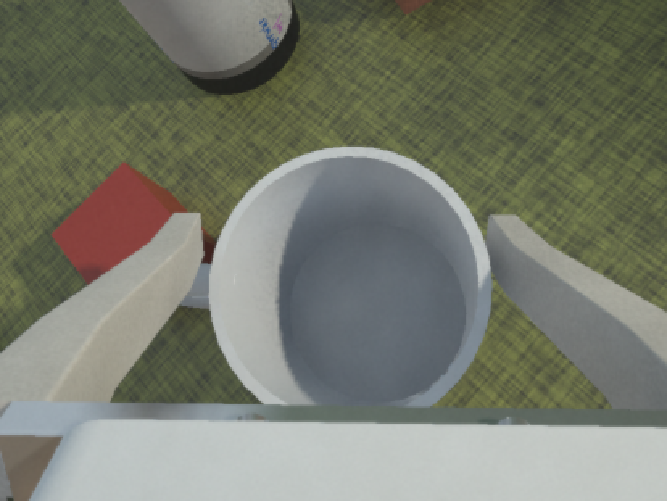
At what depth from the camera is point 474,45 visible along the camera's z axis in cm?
22.6

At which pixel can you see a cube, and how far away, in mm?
[120,223], 195 mm

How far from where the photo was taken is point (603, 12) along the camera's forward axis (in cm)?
21.9

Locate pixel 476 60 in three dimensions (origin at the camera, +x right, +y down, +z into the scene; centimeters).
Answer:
(6.1, -8.2, 22.5)

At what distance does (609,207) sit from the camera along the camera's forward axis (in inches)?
7.99

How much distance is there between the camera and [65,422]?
71 mm

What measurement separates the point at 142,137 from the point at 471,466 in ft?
0.747

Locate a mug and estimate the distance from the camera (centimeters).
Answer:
(348, 282), 21.1 centimeters

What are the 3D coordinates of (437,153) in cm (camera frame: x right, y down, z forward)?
(4.3, -4.0, 21.9)

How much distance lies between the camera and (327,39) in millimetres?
241

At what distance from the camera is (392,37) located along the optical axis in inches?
9.23

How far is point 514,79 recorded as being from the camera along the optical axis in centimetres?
22.0

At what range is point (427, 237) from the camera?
20.3cm
